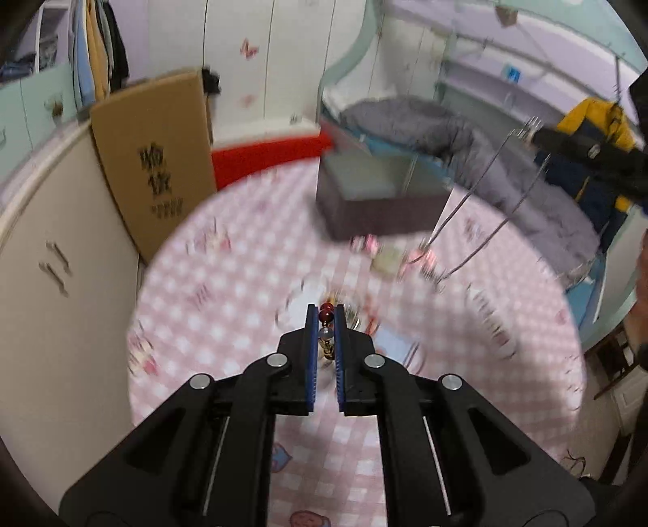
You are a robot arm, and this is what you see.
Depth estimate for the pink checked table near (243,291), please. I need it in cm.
22.5
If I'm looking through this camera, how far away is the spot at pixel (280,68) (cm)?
124.8
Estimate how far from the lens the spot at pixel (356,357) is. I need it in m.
0.083
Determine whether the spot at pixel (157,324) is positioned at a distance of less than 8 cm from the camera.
no
